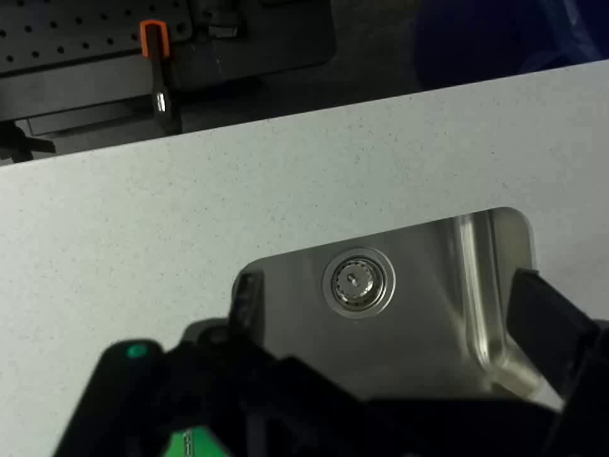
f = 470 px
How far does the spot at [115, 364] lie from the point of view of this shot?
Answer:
I'd say 10.3 cm.
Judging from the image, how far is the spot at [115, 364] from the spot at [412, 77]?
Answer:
Approximately 138.1 cm.
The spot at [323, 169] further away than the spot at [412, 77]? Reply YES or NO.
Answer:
NO
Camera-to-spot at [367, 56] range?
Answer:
Close to 132.4 cm.
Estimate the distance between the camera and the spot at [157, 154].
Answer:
I'd estimate 49.7 cm.
